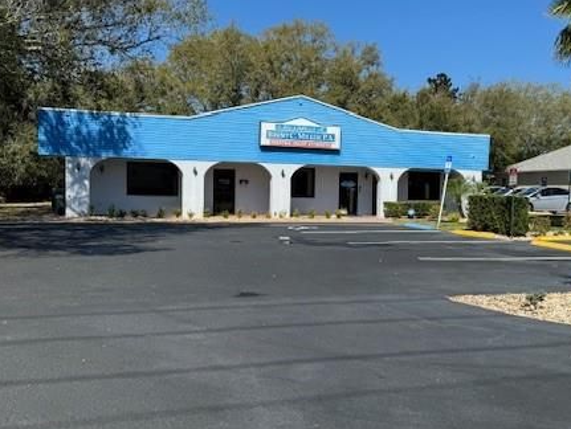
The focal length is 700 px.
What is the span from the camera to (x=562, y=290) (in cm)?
1043

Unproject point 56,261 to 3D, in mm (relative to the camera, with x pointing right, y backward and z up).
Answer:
(-4121, -12772, -845)

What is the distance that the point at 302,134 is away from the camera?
3011 cm

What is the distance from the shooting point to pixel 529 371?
5729 millimetres

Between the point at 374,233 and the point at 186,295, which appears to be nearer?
the point at 186,295

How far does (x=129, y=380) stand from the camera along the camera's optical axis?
17.2 feet

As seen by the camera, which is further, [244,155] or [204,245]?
[244,155]

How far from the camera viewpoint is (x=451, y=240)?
19.8 metres

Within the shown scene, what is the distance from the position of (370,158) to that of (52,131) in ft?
44.3

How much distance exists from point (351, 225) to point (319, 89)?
23309mm

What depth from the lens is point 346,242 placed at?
18.2 metres

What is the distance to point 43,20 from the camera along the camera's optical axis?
15.1m

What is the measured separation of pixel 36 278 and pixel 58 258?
290 centimetres

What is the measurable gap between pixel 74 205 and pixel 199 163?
5.16 metres

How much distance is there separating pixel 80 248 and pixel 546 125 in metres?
44.1

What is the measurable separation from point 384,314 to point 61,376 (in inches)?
154

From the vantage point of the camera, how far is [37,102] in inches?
1043

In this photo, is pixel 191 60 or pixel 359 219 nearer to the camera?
pixel 359 219

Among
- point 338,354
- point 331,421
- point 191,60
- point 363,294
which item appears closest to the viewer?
point 331,421

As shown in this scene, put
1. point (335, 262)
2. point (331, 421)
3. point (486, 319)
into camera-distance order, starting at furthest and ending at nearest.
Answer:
1. point (335, 262)
2. point (486, 319)
3. point (331, 421)

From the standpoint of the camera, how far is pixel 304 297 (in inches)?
358

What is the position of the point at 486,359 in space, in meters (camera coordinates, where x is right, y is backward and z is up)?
(1.77, -6.08, -1.27)

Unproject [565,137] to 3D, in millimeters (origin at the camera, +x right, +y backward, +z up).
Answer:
(21046, -51762, 5838)
